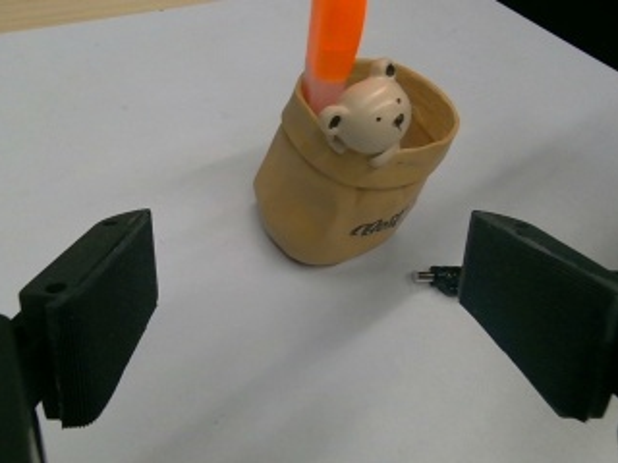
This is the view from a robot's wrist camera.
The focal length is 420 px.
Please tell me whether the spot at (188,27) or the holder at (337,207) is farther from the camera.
the spot at (188,27)
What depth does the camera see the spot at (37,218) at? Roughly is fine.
about 199 millimetres
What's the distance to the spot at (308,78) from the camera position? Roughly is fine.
about 171 millimetres
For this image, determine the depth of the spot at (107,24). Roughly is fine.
about 317 millimetres
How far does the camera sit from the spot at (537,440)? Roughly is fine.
about 189 millimetres
